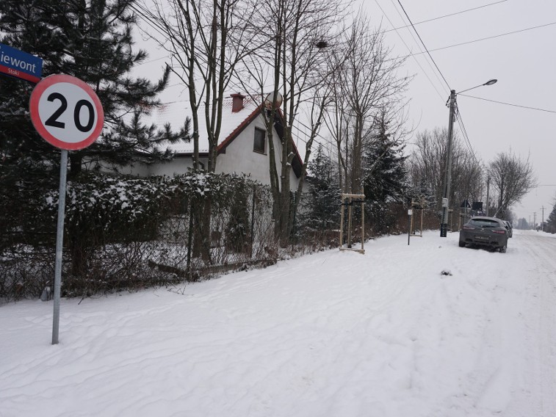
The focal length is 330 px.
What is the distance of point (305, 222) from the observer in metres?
12.4

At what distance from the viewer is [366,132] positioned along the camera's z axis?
49.4 ft

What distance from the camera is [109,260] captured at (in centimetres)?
524

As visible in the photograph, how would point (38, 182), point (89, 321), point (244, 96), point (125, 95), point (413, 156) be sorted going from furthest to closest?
1. point (413, 156)
2. point (244, 96)
3. point (125, 95)
4. point (38, 182)
5. point (89, 321)

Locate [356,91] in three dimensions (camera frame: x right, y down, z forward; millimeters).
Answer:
(3146, -4668, 12986)

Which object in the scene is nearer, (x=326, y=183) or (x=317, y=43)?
(x=317, y=43)

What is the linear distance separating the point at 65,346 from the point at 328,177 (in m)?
15.5

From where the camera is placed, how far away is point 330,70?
38.7 feet

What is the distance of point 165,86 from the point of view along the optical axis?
658 cm

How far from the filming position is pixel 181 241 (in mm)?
6146

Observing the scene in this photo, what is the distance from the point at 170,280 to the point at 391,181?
15419 millimetres

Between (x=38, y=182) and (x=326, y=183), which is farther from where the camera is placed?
(x=326, y=183)

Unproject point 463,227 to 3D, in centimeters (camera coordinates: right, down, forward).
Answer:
(796, 80, 1379)

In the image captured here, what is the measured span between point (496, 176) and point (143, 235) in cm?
5552

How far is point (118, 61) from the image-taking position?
5.80 meters

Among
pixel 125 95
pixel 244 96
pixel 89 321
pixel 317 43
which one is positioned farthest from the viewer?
pixel 244 96

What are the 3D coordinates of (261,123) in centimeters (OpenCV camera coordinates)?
(-85, -438, 1698)

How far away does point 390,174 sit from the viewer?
18.2 metres

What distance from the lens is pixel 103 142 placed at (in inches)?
242

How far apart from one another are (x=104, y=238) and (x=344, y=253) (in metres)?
7.43

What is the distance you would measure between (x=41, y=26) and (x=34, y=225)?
321cm

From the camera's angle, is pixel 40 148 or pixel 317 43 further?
pixel 317 43

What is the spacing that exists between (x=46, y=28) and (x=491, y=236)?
14.9 metres
